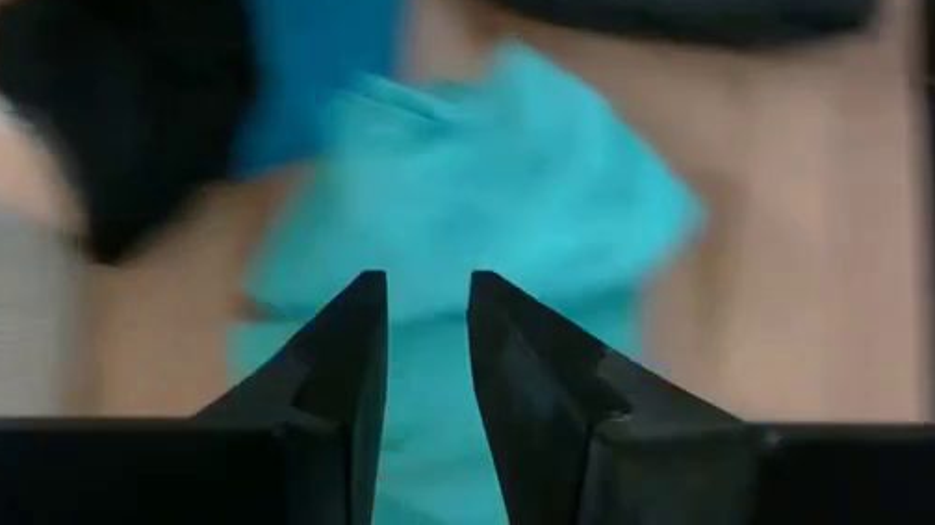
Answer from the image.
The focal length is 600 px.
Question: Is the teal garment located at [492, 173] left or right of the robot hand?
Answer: right

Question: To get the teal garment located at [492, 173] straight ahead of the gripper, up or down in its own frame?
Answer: down

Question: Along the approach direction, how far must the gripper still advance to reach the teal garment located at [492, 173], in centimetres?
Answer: around 20 cm

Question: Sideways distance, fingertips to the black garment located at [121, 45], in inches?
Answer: left 6 in

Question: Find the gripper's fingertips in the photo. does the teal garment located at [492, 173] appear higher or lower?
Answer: higher

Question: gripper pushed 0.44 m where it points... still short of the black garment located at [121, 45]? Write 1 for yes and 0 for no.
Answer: 0

